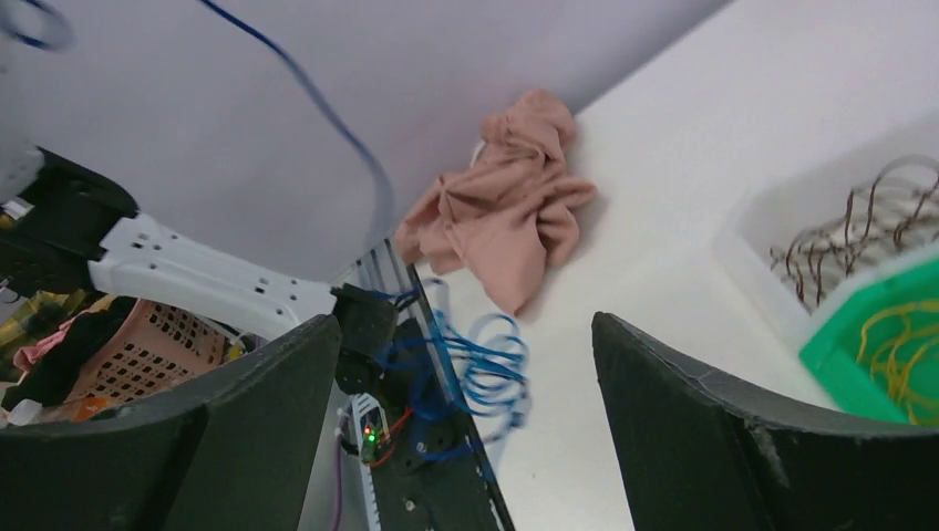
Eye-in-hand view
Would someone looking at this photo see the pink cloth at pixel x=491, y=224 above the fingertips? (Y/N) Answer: Y.
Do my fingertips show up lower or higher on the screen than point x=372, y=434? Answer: The fingertips are higher in the photo.
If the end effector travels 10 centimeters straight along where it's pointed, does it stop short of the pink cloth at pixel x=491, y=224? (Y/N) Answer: Y
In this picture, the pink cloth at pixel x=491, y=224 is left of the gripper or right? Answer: Right, judging by the image.
